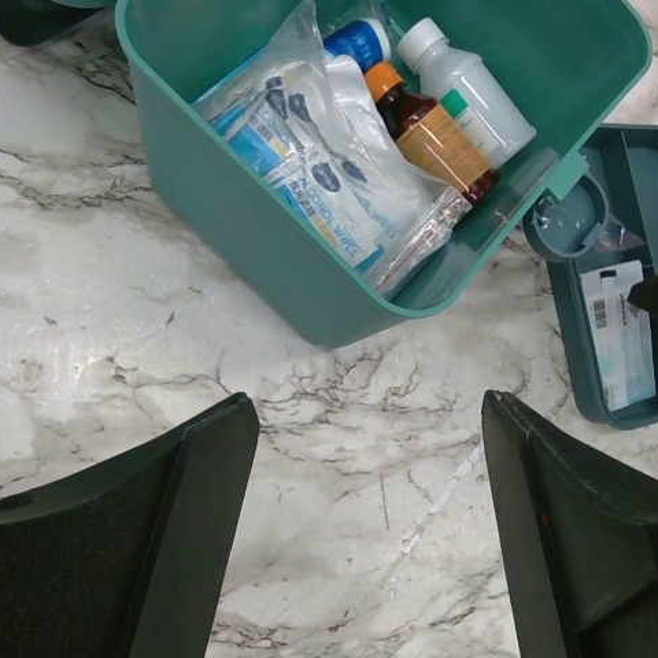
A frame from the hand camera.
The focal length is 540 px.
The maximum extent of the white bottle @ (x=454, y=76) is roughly 3.9 inches.
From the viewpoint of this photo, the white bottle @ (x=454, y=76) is 12.8 inches away.
